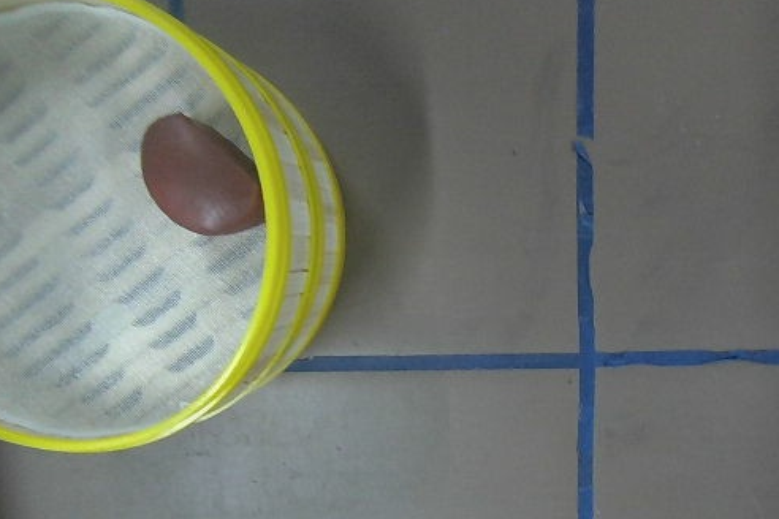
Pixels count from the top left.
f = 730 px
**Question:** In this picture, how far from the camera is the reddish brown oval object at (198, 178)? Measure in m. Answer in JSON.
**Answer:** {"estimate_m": 0.341}

